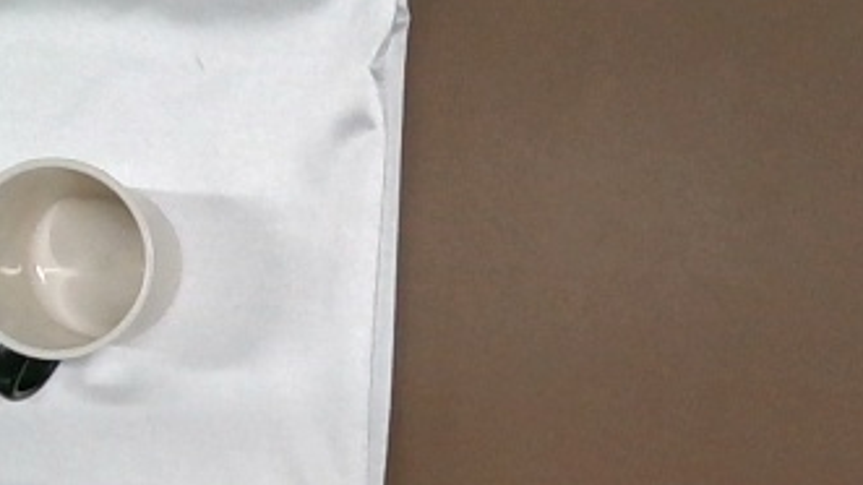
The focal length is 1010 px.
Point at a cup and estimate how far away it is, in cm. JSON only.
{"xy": [66, 251], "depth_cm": 55.6}
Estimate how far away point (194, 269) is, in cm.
55.8
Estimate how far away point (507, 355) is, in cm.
56.8
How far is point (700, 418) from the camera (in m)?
0.57
